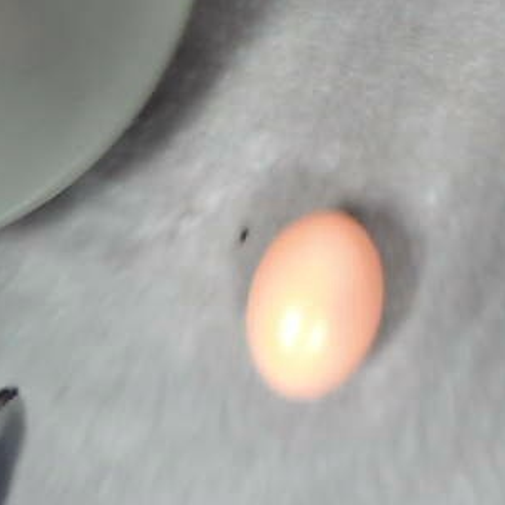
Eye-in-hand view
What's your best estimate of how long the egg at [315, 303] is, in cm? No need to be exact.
Maybe 6 centimetres.

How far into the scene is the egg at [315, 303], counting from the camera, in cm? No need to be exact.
Its depth is about 23 centimetres.

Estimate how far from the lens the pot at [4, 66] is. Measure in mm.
It's about 204 millimetres away.

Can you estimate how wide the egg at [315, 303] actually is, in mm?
About 43 millimetres across.

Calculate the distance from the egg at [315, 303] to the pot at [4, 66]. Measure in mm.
It's about 110 millimetres.

